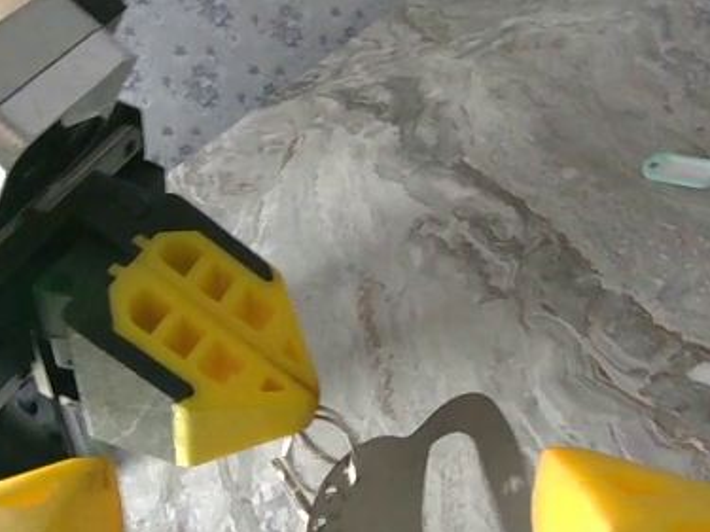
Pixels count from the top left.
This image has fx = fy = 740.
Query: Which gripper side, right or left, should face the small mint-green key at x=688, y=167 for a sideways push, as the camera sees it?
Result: Right.
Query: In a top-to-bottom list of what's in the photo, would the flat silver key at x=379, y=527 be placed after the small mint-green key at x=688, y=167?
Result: Yes.
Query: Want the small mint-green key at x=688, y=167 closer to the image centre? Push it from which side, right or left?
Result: Right.
